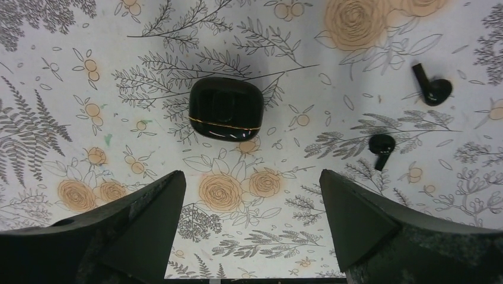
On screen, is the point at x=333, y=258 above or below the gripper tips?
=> below
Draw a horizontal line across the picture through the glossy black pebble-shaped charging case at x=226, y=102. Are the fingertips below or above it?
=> below
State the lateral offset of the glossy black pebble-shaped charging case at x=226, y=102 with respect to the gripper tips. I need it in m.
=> left: 0.018 metres
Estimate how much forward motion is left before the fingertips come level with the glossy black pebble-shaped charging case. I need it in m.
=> ~0.051 metres
